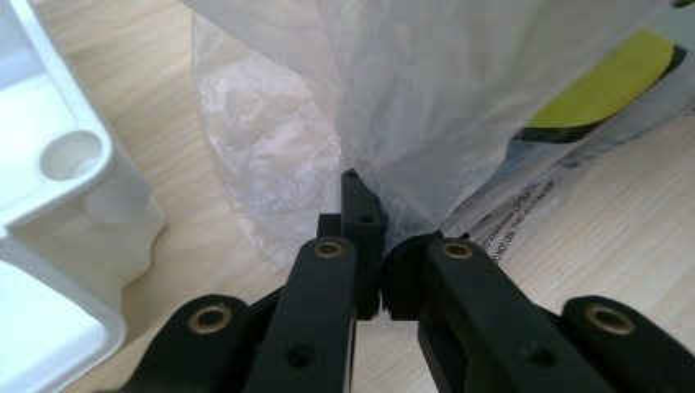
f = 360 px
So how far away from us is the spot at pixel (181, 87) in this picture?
20.4 centimetres.
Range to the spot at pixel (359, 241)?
8.4 centimetres.
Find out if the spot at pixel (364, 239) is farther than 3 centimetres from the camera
Yes.
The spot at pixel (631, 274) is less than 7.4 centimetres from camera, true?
No.
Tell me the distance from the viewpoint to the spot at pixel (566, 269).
15.7 centimetres.
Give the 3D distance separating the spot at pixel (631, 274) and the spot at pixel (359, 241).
14.5 centimetres.
